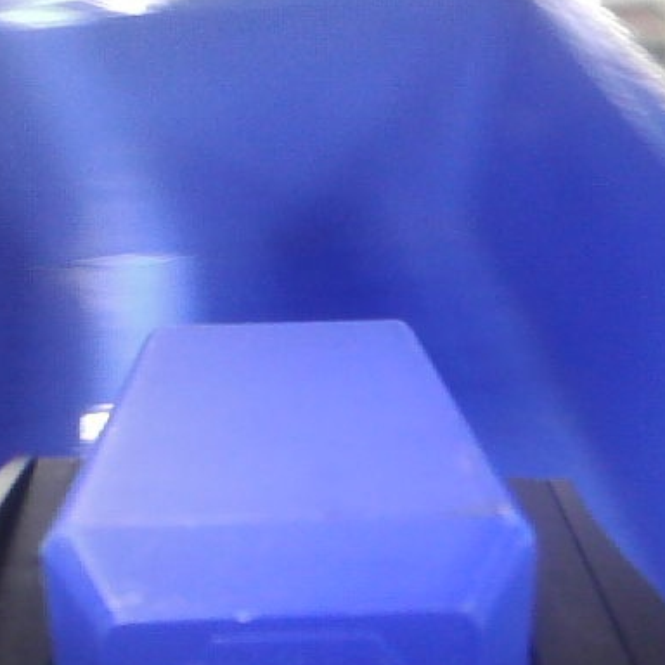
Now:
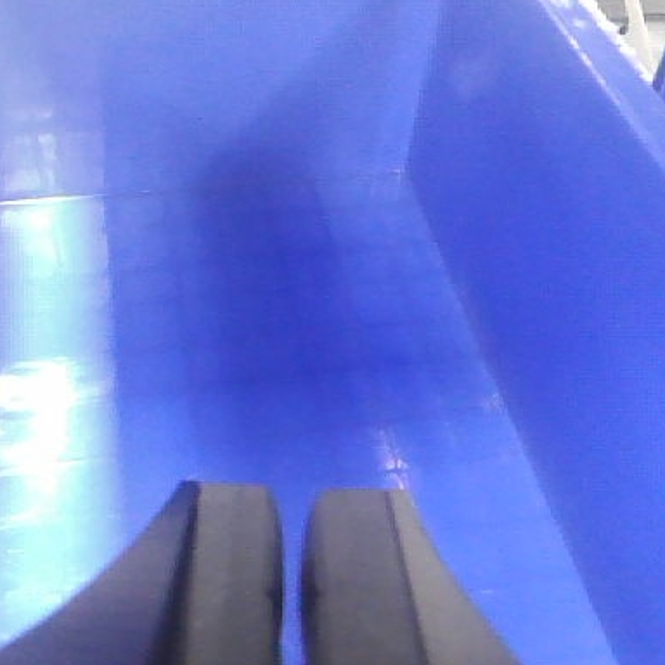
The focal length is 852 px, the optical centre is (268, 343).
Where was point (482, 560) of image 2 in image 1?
hidden
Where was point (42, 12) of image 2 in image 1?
[129, 95]
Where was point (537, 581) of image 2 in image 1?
hidden
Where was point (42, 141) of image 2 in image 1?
[128, 205]
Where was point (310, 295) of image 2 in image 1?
hidden
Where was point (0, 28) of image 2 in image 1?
[93, 111]
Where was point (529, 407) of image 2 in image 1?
[588, 421]
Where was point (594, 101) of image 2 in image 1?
[627, 140]
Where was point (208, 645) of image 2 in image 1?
moved
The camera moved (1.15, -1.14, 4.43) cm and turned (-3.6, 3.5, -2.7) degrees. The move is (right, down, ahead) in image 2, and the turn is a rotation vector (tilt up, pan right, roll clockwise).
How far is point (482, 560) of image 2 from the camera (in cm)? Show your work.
Same point in image 1: hidden, so can't triangulate
Estimated depth: about 37.1 cm
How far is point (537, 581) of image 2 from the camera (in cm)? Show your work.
Same point in image 1: hidden, so can't triangulate
Estimated depth: about 36.5 cm
